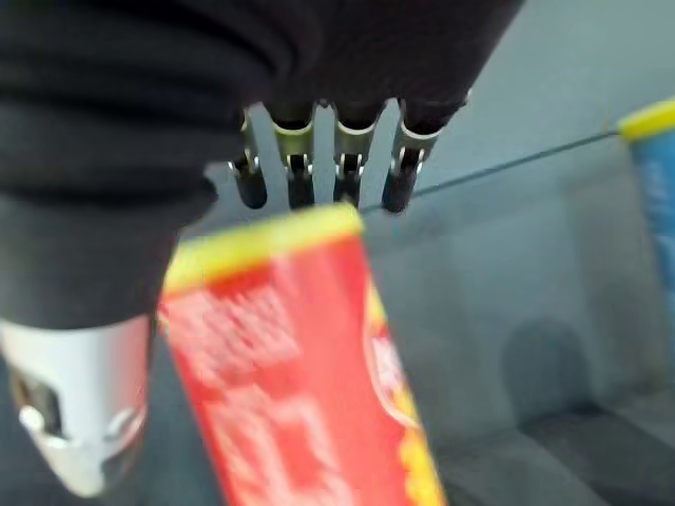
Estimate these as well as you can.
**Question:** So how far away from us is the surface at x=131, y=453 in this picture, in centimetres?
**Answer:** 8.5 centimetres

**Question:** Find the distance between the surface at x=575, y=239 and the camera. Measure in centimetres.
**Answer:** 31.9 centimetres

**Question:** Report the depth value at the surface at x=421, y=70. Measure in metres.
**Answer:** 0.069 metres

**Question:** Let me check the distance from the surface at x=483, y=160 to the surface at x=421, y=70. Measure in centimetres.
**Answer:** 27.6 centimetres

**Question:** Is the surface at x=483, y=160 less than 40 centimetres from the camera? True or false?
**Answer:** true

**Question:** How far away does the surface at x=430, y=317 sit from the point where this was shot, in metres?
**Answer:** 0.321 metres

